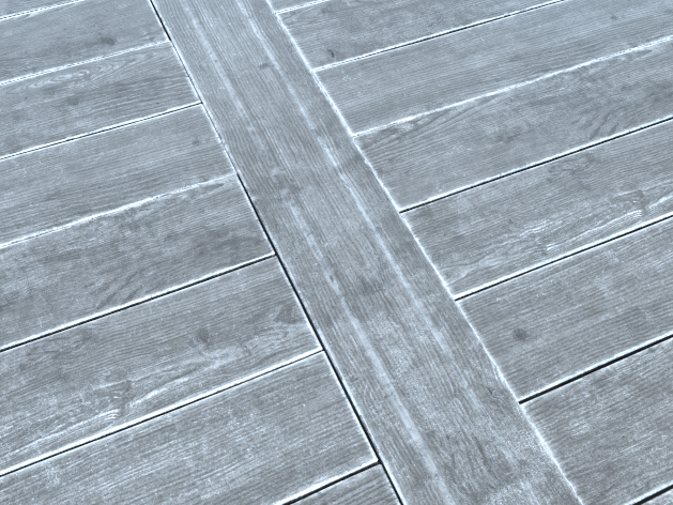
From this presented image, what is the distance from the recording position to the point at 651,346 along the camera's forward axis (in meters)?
1.40

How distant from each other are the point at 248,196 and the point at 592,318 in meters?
0.55

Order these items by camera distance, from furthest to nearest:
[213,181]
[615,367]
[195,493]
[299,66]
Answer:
1. [299,66]
2. [213,181]
3. [615,367]
4. [195,493]

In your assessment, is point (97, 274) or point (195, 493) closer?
point (195, 493)

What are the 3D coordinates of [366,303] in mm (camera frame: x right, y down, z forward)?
(43, 71, 1395)

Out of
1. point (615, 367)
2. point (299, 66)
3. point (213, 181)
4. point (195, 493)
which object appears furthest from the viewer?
point (299, 66)

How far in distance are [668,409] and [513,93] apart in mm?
607

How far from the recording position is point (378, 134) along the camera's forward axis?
1.59m

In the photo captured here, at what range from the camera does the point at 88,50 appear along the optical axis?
167cm

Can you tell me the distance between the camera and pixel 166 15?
1.73m

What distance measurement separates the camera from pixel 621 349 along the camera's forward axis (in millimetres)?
1383

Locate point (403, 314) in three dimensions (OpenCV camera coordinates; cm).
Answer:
(10, 9, 139)

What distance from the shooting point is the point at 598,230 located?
1502mm

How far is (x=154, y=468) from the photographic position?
1.24m

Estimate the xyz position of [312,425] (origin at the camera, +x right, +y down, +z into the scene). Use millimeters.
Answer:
(-32, 223, 1290)

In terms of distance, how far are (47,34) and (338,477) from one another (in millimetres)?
966

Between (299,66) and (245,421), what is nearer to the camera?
(245,421)

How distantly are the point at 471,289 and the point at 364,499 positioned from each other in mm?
353

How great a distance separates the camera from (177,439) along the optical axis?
1267mm

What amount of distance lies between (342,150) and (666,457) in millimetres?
658

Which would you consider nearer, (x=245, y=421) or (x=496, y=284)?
(x=245, y=421)

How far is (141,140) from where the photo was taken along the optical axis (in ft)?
5.10

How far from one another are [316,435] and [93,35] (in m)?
0.86
